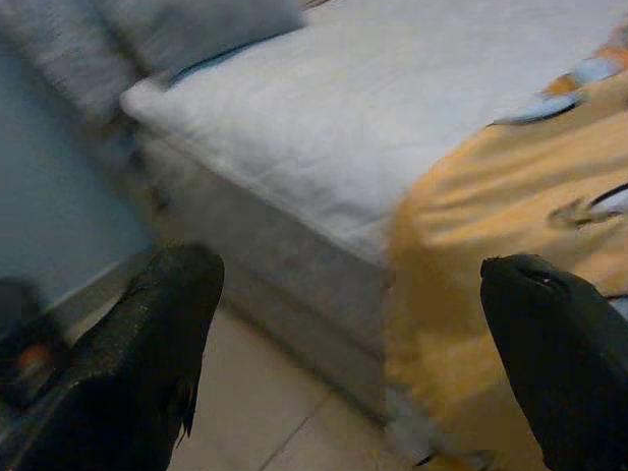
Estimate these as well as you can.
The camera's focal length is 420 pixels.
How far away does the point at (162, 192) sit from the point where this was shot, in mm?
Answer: About 945 mm.
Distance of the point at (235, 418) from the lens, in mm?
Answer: Roughly 866 mm.
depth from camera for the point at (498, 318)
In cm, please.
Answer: About 9.4 cm from the camera.
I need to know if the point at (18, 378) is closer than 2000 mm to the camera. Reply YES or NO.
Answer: YES
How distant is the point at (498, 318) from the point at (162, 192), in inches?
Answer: Best guess: 37.1 in.
